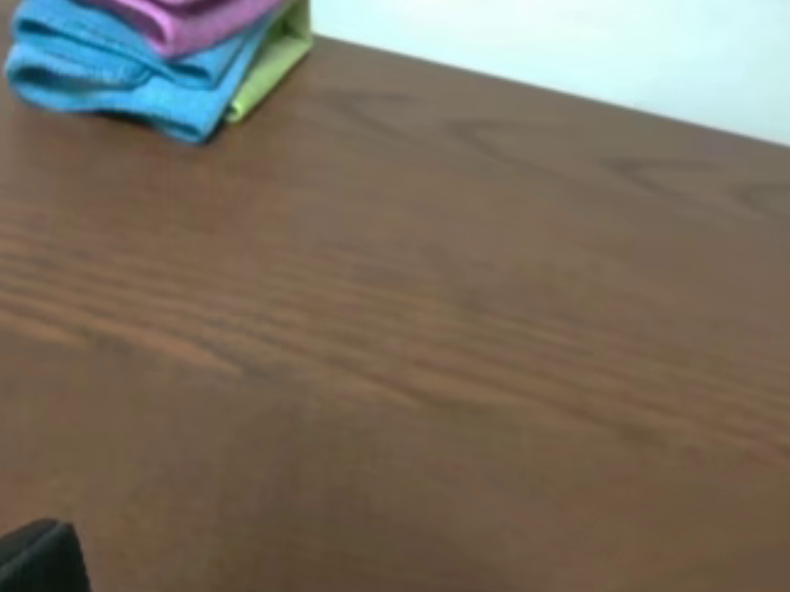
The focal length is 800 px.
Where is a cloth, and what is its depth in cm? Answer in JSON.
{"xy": [81, 67], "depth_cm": 41.8}
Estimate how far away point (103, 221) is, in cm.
37.2
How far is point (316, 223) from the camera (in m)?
0.410
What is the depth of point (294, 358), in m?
0.333
